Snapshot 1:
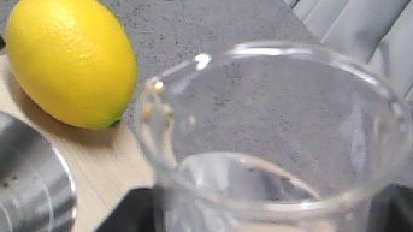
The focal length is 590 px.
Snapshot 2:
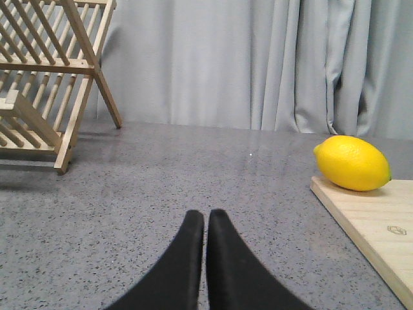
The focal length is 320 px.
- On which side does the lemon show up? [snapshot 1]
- Left
